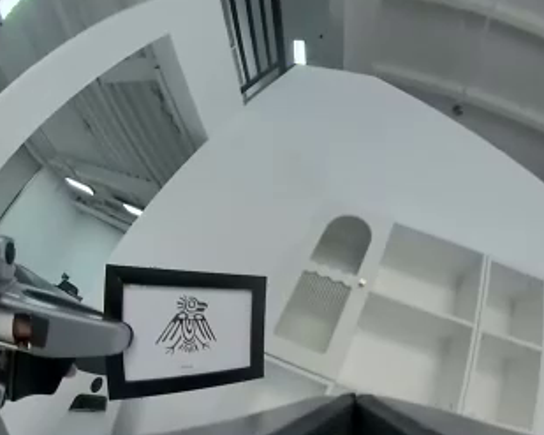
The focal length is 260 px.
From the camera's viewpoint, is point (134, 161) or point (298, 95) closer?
point (298, 95)

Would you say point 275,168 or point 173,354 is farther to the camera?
point 275,168

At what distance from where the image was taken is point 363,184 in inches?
56.57

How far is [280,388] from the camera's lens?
893mm

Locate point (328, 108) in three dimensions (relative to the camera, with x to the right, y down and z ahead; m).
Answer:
(0.399, -0.861, 2.013)

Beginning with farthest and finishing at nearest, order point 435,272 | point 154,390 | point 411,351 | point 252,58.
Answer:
point 252,58, point 435,272, point 411,351, point 154,390

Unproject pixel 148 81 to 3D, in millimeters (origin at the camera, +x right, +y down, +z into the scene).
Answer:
(-969, -1022, 2005)

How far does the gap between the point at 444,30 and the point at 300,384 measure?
5.187 metres

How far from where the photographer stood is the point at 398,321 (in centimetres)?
87.9

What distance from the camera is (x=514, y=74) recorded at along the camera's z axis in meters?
3.007

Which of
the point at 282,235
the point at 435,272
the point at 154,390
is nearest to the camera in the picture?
the point at 154,390

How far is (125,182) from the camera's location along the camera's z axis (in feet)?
12.225

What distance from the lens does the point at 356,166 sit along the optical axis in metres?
1.539

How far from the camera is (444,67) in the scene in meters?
3.739

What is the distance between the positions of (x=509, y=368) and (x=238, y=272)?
4.097ft

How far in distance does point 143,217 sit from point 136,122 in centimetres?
150.4

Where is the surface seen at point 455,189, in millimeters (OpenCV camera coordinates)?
(1045, -204, 1305)

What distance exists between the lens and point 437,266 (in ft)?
3.176

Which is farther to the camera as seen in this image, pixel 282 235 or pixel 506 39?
pixel 506 39

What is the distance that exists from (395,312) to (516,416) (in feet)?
1.950

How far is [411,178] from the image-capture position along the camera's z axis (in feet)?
4.621

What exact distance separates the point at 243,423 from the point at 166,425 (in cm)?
116.2

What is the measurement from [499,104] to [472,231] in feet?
14.073
